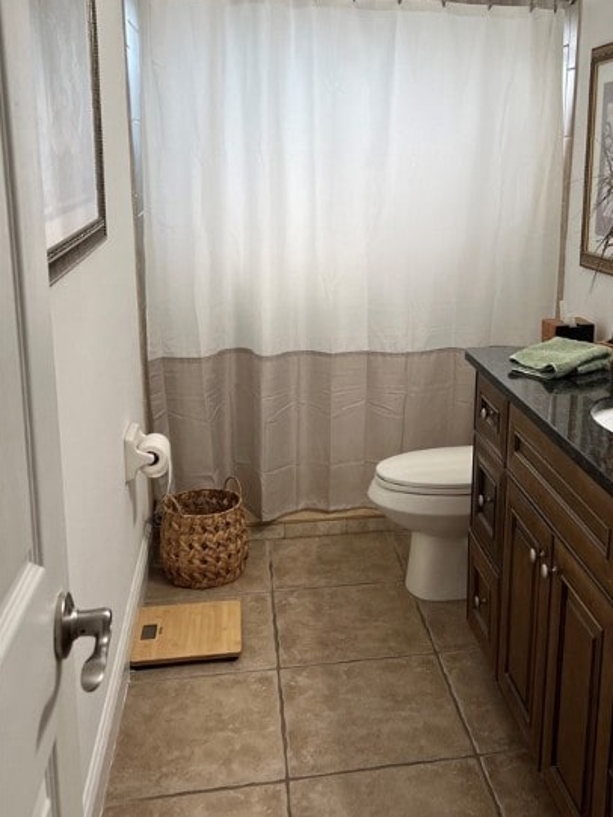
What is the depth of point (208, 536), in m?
2.885
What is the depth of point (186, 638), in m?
2.602
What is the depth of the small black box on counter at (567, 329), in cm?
265.4
